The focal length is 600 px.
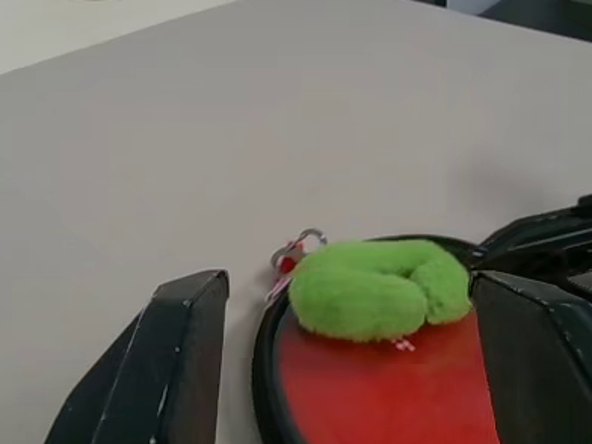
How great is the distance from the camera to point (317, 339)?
0.24 meters

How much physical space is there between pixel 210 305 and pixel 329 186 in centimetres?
25.8

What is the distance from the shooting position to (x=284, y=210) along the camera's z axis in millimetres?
316

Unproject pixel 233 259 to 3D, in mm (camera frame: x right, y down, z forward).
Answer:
(-29, 18, 280)

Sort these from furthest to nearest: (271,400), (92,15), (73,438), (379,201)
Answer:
(92,15), (379,201), (271,400), (73,438)

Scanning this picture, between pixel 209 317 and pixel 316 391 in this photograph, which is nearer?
pixel 209 317

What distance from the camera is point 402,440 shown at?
0.20 m

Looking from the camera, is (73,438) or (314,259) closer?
(73,438)

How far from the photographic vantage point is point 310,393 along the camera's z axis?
216mm

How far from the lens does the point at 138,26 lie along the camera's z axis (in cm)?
56.4

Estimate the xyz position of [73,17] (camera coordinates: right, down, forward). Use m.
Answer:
(-0.214, -0.197, 0.578)

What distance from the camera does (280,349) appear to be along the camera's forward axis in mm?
231

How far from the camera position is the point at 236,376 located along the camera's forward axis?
0.22 m

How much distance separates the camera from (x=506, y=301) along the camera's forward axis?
0.297 feet

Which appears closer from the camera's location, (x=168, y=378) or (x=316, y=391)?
(x=168, y=378)

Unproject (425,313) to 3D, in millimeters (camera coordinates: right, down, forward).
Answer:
(50, 36, 231)

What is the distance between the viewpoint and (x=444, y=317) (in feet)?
0.77

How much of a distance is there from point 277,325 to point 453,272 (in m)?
0.07

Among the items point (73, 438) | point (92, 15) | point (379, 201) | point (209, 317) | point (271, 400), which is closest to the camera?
point (73, 438)

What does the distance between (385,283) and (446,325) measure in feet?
0.12

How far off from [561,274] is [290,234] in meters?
0.13

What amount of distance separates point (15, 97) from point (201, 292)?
1.274 ft
